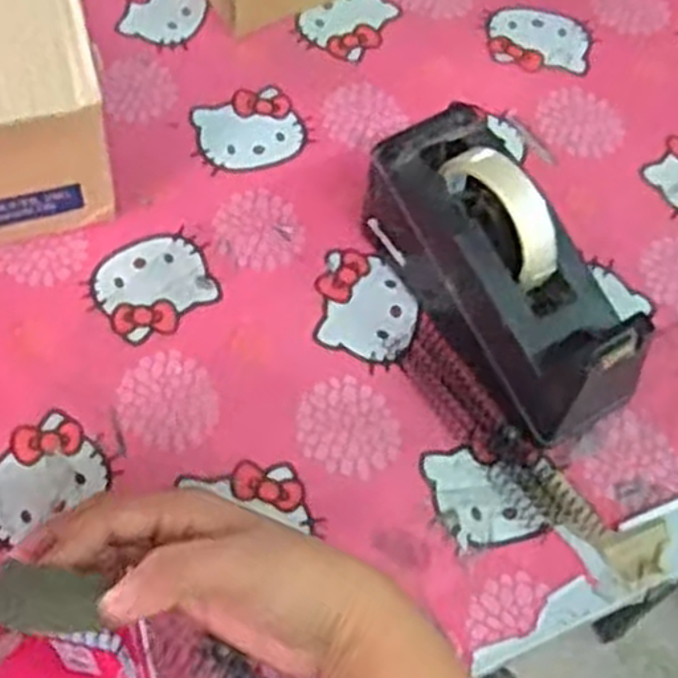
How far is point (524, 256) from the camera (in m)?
0.60
